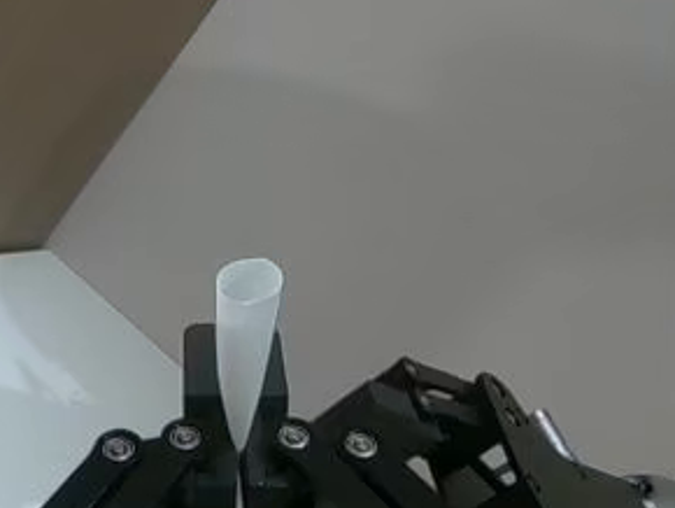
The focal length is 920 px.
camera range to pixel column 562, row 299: 69.7 centimetres
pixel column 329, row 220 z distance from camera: 72.3 centimetres
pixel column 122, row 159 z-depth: 74.9 centimetres
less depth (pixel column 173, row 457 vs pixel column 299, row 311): Pixel column 173, row 457
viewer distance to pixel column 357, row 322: 72.9 centimetres
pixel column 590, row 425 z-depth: 70.3 centimetres
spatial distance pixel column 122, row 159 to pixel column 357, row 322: 23.3 centimetres
